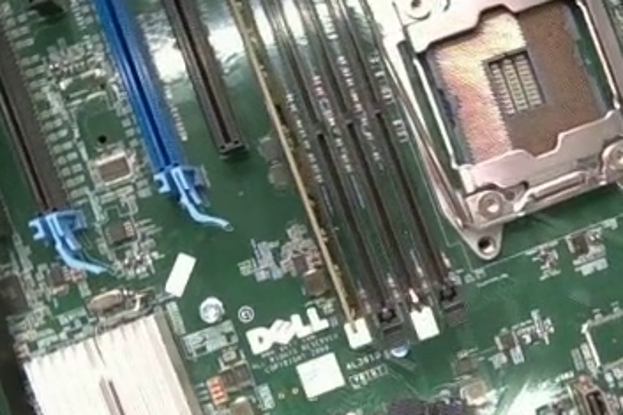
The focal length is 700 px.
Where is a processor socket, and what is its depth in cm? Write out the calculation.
Location: (523, 110)
Opposite edges: (409, 124), (618, 44)
Size in the image = sqrt((618 - 409)^2 + (124 - 44)^2) = 224 px
Real size ≈ 7.7 cm
Depth = focal length * real size / size in the image = 700 * 7.7 / 224 = 24.1 cm
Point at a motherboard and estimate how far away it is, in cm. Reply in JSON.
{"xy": [263, 115], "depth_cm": 23.2}
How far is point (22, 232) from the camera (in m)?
0.229
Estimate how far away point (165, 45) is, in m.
0.231
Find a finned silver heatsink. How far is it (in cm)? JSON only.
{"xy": [115, 398], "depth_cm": 22.0}
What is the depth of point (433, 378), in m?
0.234
